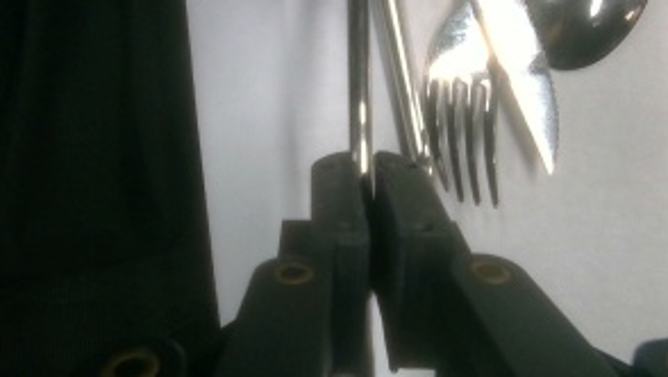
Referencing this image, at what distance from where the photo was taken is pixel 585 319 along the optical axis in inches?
6.65

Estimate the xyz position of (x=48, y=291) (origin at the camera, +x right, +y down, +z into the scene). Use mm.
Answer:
(-155, 56, 267)

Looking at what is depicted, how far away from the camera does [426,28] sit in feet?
0.52

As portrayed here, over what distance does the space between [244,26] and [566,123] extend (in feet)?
0.36

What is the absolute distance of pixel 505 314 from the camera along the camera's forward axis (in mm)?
63

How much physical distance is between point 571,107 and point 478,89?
34 millimetres

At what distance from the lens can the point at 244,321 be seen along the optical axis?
61 millimetres

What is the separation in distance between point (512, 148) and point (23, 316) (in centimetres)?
27.0

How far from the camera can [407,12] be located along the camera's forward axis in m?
0.16

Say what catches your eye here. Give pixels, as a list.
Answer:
- thin metal chopstick (357, 35)

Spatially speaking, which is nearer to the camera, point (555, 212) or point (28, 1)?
point (555, 212)

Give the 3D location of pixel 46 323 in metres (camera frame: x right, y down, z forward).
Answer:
(-0.162, 0.076, 0.276)

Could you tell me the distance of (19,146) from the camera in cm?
20.3

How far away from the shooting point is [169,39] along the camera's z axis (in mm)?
213

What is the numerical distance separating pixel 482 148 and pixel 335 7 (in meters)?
0.07

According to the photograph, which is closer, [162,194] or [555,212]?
[555,212]

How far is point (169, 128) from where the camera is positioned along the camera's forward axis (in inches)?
8.79

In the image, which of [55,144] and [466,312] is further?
[55,144]
